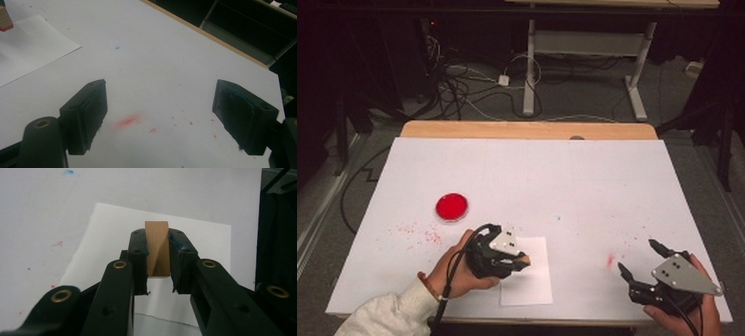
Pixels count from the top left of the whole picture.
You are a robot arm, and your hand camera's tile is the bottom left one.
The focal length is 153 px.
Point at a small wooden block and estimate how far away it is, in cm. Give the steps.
Position in the image: (157, 248)
Edge pixels: (156, 222), (158, 276)
Apparent size = sqrt((158 - 156)^2 + (276 - 222)^2) = 54 px
Physical size: about 3.8 cm
Distance from the camera = focal length * physical size / apparent size = 153 * 3.8 / 54 = 10.8 cm
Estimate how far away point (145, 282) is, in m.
0.09
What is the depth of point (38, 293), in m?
0.14
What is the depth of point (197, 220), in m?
0.16
